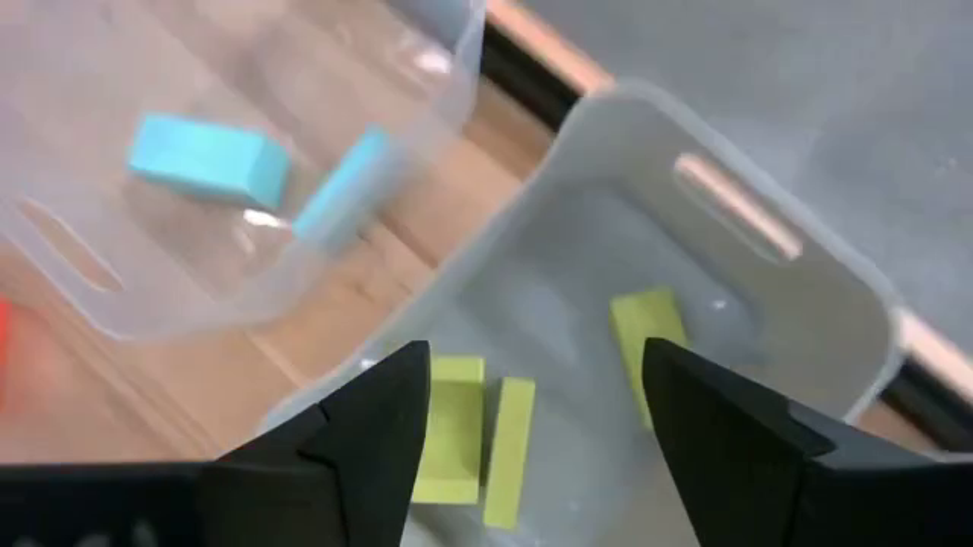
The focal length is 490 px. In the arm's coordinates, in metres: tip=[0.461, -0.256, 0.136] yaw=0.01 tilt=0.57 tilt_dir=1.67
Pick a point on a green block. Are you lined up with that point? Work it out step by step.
Green block: pixel (447, 480)
Spot straight below the gripper: (533, 370)
Offset right in the image ≈ -0.037 m
Offset up in the image ≈ -0.048 m
Image right, in the arm's axes = (cos(yaw), sin(yaw)) = (cos(0.01), sin(0.01)) = (1.000, 0.010)
Image up, in the arm's axes = (-sin(yaw), cos(yaw)) = (-0.010, 1.000)
Move = offset right * image right + offset up * image up = -0.037 * (1.000, 0.010) + (-0.048) * (-0.010, 1.000) = (-0.037, -0.048) m
New position = tip + move = (0.461, -0.256) + (-0.037, -0.048) = (0.424, -0.304) m
Distance to move = sqrt((-0.037)^2 + (-0.048)^2) = 0.061 m
Lined up (within 0.02 m)? 0.061 >= 0.02, so no
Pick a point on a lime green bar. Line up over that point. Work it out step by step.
Lime green bar: pixel (646, 318)
Spot straight below the gripper: (533, 370)
Offset right in the image ≈ 0.053 m
Offset up in the image ≈ 0.023 m
Image right, in the arm's axes = (cos(yaw), sin(yaw)) = (cos(0.01), sin(0.01)) = (1.000, 0.010)
Image up, in the arm's axes = (-sin(yaw), cos(yaw)) = (-0.010, 1.000)
Move = offset right * image right + offset up * image up = 0.053 * (1.000, 0.010) + 0.023 * (-0.010, 1.000) = (0.053, 0.024) m
New position = tip + move = (0.461, -0.256) + (0.053, 0.024) = (0.514, -0.232) m
Distance to move = sqrt(0.053^2 + 0.024^2) = 0.058 m
Lined up before the move (within 0.02 m)? 0.058 >= 0.02, so no
